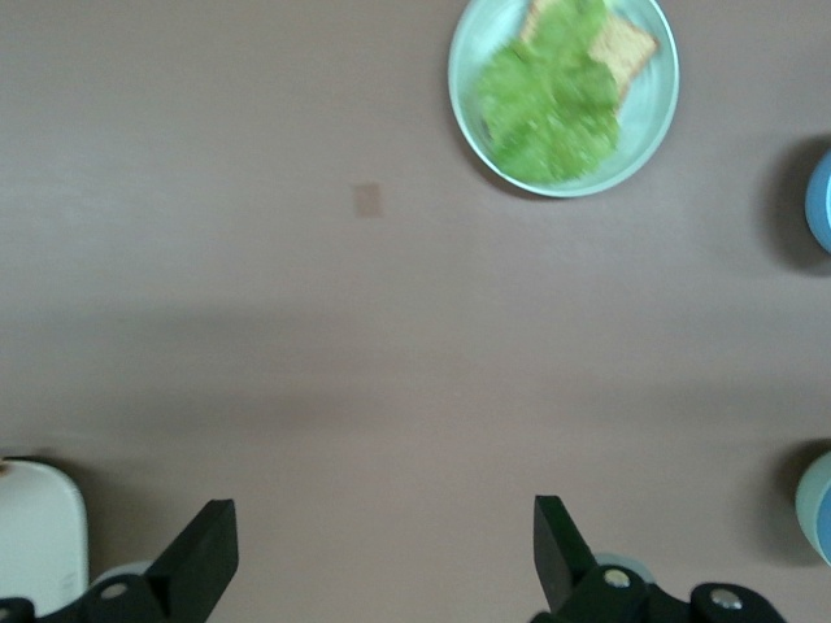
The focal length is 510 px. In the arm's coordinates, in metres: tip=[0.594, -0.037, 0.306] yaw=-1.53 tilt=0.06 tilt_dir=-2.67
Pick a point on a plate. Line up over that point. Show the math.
Plate: at (488, 25)
Spot straight below the gripper: (399, 335)
Offset right in the image ≈ 0.085 m
Offset up in the image ≈ 0.272 m
Image right, in the arm's axes = (cos(yaw), sin(yaw)) = (cos(-1.53), sin(-1.53)) = (0.041, -0.999)
Image up, in the arm's axes = (-sin(yaw), cos(yaw)) = (0.999, 0.041)
Move = offset right × image right + offset up × image up = 0.085 × (0.041, -0.999) + 0.272 × (0.999, 0.041) = (0.275, -0.074) m
New position = tip + move = (0.594, -0.037) + (0.275, -0.074) = (0.869, -0.111) m
Length of the move = √(0.275² + (-0.074)²) = 0.285 m
Already lined up (within 0.02 m)? 0.285 ≥ 0.02, so no
